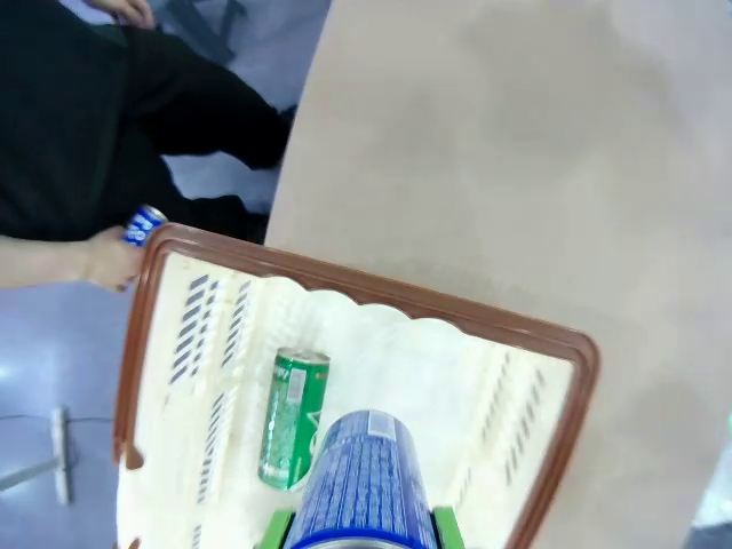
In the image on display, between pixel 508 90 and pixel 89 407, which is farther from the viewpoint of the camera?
pixel 89 407

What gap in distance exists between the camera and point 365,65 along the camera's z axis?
0.349 m

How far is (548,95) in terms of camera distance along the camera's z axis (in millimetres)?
340

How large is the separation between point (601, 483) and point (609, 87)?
0.422 metres

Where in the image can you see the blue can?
[364, 486]

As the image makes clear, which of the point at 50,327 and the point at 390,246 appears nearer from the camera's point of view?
the point at 390,246

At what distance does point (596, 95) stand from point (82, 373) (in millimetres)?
1505

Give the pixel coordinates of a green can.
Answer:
(294, 418)

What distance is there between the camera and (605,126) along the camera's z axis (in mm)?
340

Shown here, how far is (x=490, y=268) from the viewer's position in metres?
0.390

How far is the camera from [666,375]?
1.278ft

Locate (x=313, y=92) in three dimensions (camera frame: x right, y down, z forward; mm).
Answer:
(-48, -177, 360)

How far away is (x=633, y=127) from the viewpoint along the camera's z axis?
33.7 centimetres

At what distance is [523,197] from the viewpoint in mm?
369

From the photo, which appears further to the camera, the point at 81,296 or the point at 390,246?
the point at 81,296

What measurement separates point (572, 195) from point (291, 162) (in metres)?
0.274

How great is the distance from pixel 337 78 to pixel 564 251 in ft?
0.902

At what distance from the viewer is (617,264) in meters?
0.377

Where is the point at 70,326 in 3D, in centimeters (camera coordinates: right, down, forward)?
(-96.3, 14.9, 111.0)
